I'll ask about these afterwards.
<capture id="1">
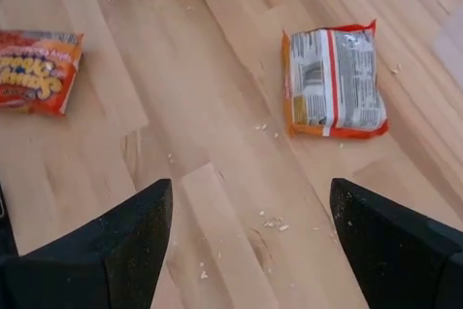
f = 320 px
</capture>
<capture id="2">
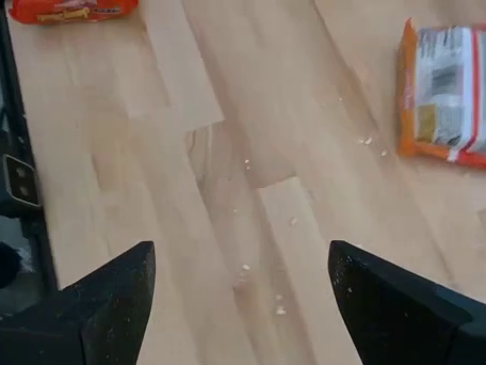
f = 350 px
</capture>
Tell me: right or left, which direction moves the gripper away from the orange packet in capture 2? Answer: left
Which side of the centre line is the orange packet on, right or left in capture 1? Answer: right
